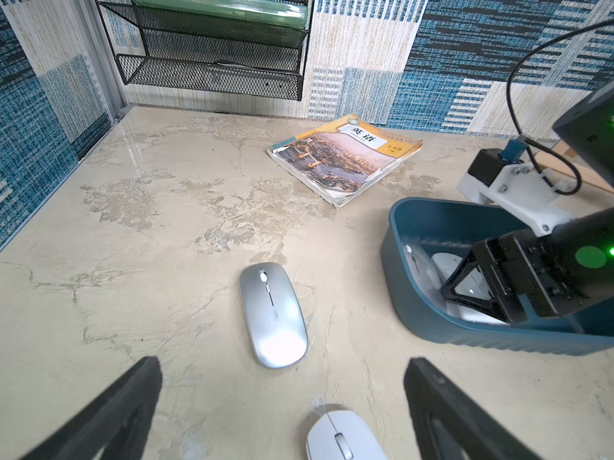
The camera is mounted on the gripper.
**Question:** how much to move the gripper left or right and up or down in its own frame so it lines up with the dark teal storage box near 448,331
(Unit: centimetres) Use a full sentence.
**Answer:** To center the dark teal storage box near 448,331 on the tool axis, the gripper moves 15 centimetres right and 10 centimetres down.

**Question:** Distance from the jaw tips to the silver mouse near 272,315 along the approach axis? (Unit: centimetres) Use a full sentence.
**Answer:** Measured along the approach axis, the fingertips are short of the silver mouse near 272,315 by 13 centimetres.

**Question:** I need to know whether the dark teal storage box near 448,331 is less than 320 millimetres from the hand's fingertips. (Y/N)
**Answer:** Y

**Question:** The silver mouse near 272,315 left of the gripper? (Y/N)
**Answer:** Y

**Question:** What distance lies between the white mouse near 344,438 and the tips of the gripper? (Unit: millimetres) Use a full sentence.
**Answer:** The Euclidean distance from the gripper fingertips to the white mouse near 344,438 is 152 millimetres.

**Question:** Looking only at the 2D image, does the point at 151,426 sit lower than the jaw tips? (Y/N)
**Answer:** Y.

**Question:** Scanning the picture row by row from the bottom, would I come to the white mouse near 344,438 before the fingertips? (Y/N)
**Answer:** Y.

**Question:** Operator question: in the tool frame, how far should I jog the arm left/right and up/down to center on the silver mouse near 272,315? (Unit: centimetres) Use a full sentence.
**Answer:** In the end effector's frame, pointing the fingers straight at the silver mouse near 272,315 calls for a shift of 1 centimetre left and 10 centimetres down.

